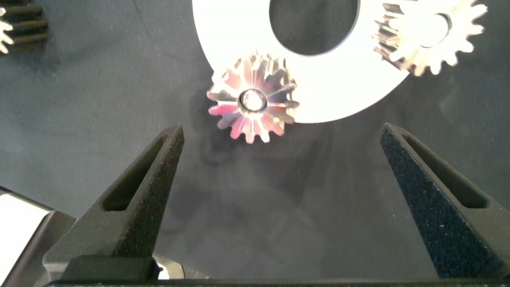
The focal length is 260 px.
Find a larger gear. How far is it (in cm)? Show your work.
Pixel: (253, 100)
Edge pixels: (219, 121), (290, 79)
Span in the image = √((290 − 219)² + (121 − 79)²) = 82 px
True span ≈ 4.5 cm
Depth = focal length × true span ÷ span in the image = 260 × 4.5 ÷ 82 = 14.3 cm
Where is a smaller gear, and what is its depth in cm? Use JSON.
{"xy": [430, 32], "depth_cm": 11.9}
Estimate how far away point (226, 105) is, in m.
0.140
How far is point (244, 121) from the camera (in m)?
0.144
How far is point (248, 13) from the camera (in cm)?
14.7
